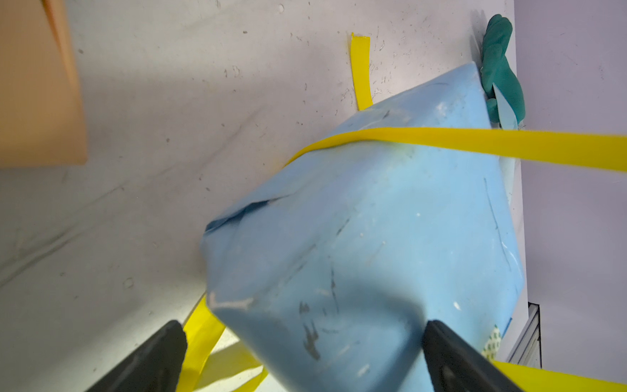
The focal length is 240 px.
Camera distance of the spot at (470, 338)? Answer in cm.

11.8

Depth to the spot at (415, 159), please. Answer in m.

0.095

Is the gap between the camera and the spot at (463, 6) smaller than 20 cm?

No.

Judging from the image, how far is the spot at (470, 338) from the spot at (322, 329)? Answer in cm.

9.3

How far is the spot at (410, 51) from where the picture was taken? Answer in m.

0.245

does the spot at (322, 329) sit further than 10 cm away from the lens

No.

